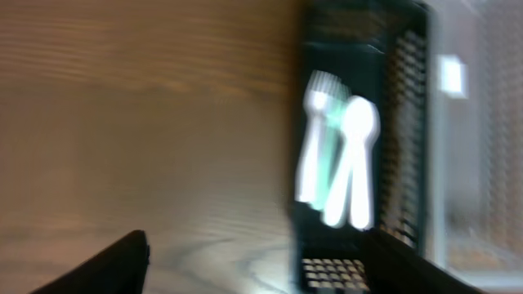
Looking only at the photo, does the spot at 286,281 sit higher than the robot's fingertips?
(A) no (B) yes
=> A
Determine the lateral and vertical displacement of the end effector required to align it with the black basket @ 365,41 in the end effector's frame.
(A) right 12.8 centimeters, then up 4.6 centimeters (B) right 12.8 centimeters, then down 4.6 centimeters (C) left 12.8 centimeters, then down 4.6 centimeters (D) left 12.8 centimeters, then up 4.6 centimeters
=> A
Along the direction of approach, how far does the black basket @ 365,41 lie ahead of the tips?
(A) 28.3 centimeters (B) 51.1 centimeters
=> A
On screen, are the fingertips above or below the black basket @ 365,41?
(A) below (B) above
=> A
